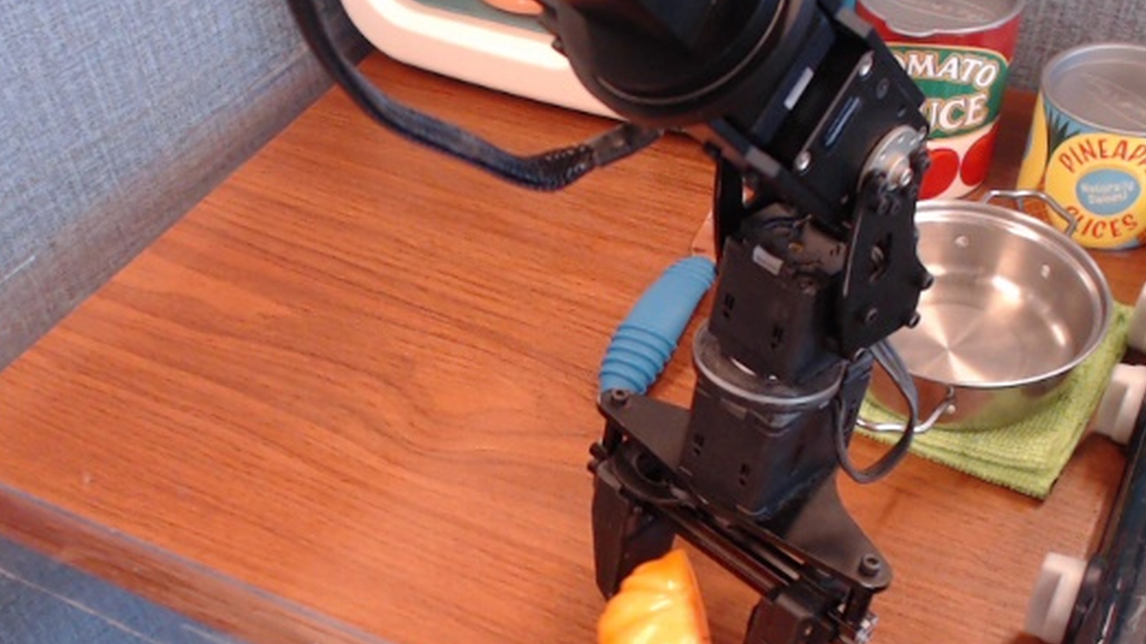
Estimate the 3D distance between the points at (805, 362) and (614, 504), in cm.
8.9
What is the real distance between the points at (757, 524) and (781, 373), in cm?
5.0
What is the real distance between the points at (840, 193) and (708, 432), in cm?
9.2
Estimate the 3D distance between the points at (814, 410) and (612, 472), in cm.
6.9
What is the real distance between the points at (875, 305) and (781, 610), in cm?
9.0
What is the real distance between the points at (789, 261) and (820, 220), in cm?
2.7
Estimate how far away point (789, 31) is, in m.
0.226
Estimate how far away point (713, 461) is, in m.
0.363
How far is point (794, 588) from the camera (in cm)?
36.6
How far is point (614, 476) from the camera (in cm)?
39.2
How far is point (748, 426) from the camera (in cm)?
34.8
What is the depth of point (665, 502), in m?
0.395
